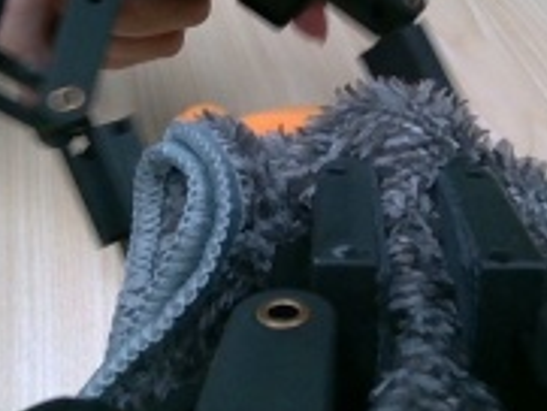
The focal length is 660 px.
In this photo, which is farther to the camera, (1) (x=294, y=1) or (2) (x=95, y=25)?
(1) (x=294, y=1)

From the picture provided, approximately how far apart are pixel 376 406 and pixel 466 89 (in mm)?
259

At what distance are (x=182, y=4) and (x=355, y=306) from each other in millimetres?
145

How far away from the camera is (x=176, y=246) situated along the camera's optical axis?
0.315 feet

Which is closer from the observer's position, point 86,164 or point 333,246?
point 333,246

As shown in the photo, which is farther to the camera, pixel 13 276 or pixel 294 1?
pixel 13 276

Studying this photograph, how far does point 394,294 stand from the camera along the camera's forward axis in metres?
0.085

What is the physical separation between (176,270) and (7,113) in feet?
0.229

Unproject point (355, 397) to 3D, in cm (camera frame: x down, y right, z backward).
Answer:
(2.2, 1.0, -7.6)

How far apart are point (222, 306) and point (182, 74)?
24.6 cm

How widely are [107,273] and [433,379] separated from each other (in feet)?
0.634

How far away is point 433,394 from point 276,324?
0.82 inches

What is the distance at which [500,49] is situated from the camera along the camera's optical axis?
1.067 feet

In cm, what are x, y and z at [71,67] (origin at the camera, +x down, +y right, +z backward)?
(-2.9, -4.2, -13.9)

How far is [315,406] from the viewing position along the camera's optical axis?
57 mm

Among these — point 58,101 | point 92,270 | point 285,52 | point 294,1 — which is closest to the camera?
point 58,101

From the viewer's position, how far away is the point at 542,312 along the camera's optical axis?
0.067 m

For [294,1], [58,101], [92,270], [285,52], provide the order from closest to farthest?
[58,101] → [294,1] → [92,270] → [285,52]

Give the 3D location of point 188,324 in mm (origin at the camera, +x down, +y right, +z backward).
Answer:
(16, -11, -91)

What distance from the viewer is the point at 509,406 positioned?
74 millimetres

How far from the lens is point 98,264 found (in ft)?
0.836

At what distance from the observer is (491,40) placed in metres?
0.330

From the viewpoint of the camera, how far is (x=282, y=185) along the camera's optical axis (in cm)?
9.9
